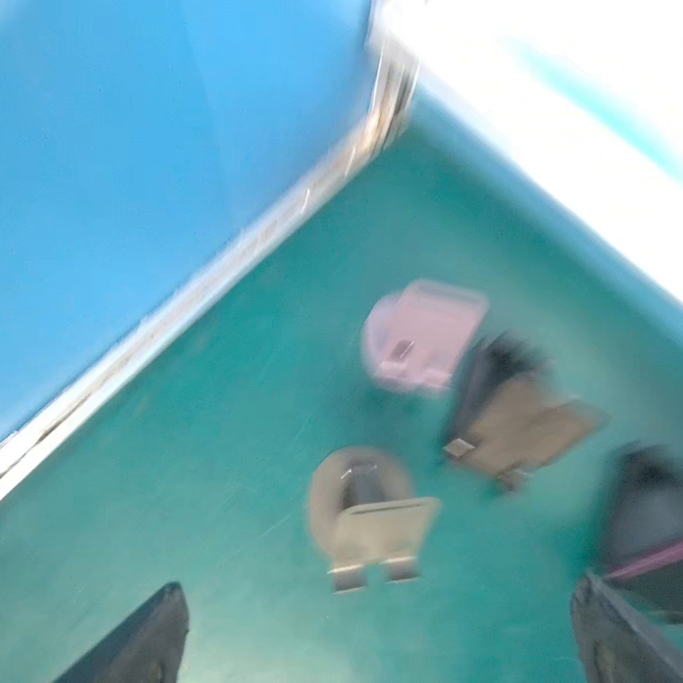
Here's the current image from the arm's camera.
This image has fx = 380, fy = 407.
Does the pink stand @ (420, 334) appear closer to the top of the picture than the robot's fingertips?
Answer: Yes.
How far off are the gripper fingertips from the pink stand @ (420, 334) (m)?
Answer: 0.208 meters.
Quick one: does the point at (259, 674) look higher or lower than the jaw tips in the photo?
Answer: Lower.
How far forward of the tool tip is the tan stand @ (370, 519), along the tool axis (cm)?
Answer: 10.3 centimeters.
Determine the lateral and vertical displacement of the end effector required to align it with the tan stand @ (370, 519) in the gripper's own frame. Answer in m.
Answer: 0.001 meters to the left; 0.080 meters down.
